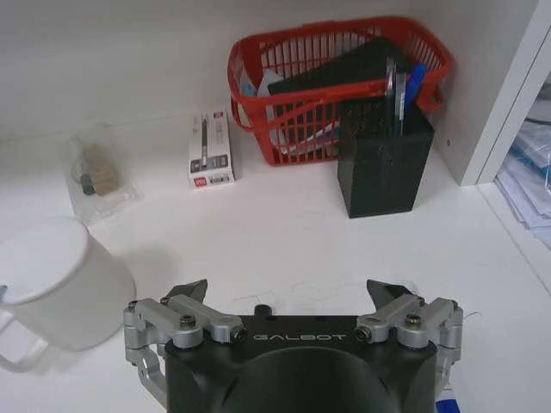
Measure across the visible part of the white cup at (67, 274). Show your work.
True size ≈ 12.0 cm
Edge pixels: (67, 218), (67, 349)
Apparent size = 349 − 218 = 131 px
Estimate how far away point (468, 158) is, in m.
0.368
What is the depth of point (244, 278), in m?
0.346
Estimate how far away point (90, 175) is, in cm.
46.1
